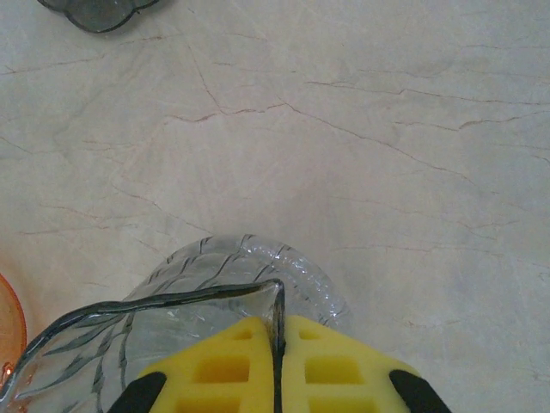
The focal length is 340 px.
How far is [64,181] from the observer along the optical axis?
203 millimetres

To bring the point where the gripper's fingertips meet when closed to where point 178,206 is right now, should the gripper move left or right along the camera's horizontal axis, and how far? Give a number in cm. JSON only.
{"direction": "left", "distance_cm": 5.4}

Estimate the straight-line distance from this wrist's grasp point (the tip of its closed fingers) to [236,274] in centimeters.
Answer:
8.4

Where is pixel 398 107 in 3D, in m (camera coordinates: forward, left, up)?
(0.175, -0.066, 0.052)

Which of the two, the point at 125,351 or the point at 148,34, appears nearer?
the point at 125,351

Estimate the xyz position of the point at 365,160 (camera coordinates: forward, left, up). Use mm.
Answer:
(178, -50, 25)

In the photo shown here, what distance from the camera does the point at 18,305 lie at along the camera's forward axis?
0.209 metres

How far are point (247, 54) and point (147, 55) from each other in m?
0.059

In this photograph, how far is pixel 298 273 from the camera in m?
0.182

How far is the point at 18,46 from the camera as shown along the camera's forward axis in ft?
0.671

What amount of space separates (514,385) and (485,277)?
57 millimetres

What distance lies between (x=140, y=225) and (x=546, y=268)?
0.217 metres

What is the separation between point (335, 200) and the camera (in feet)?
0.593

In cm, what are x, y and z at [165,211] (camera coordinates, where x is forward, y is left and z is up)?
(19.4, 6.1, -0.2)

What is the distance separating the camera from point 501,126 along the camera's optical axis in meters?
0.168

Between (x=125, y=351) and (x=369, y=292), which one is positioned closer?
(x=125, y=351)

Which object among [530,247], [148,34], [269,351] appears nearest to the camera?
[269,351]

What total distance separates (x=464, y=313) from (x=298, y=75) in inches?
6.00

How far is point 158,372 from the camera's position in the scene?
63mm

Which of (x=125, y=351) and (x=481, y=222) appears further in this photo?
(x=481, y=222)

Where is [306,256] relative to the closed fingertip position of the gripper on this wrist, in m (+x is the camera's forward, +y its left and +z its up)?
(0.091, -0.018, 0.008)

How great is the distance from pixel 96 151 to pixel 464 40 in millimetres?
210

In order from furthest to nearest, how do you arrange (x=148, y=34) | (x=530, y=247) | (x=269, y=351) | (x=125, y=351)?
(x=148, y=34) > (x=530, y=247) > (x=125, y=351) > (x=269, y=351)

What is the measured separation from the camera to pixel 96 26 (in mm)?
185

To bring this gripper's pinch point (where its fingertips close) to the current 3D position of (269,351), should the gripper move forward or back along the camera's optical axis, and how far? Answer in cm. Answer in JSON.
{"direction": "back", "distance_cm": 2.2}

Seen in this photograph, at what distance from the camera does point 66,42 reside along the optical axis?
0.200 m

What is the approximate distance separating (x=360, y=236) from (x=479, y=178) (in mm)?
66
